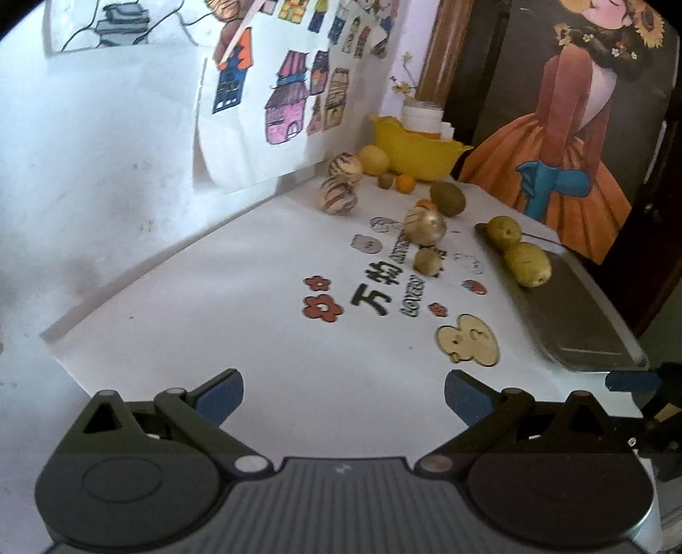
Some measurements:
Determine whether the framed painting at (567, 128) or point (278, 440) is closer to the camera. point (278, 440)
What is the depth value of point (325, 336)? Round it. Spell it out. twenty-two centimetres
So how far away from us is point (233, 376) in this picture? Round it. Spell it out. twelve centimetres
